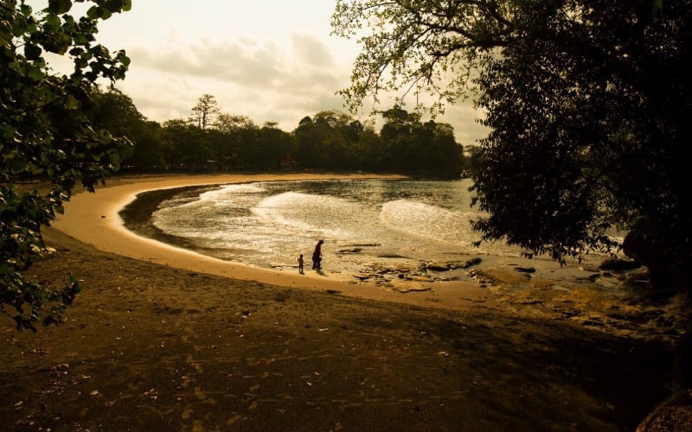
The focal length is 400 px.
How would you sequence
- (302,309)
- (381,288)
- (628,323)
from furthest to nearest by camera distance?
(381,288)
(628,323)
(302,309)

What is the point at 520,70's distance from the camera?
399 inches

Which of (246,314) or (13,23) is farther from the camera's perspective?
(246,314)

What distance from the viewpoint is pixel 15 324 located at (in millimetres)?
8531

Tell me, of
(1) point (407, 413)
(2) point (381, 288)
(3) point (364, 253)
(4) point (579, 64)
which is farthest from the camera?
(3) point (364, 253)

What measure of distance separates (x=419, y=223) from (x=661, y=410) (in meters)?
35.9

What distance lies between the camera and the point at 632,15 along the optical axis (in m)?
8.97

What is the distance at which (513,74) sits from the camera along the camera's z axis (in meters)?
10.4

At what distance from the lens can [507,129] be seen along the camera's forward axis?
10773mm

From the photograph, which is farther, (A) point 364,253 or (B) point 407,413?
(A) point 364,253

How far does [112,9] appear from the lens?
2.96m

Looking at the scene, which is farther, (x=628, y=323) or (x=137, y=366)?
(x=628, y=323)

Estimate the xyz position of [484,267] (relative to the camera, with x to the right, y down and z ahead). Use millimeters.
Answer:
(8064, 2989, 23141)

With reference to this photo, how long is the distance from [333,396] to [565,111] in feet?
28.6

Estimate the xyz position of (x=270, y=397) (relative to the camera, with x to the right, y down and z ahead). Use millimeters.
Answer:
(-1231, 2962, 6480)

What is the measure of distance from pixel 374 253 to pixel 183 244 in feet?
40.7

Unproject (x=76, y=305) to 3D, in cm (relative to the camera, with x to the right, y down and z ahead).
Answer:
(-662, 220, 979)

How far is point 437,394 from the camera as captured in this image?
22.5ft

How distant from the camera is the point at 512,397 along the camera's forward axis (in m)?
6.89

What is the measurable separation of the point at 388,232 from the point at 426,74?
63.3 ft

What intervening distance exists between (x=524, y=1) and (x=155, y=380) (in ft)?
39.2

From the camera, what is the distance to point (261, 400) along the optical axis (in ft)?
21.0

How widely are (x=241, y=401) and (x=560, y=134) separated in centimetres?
969
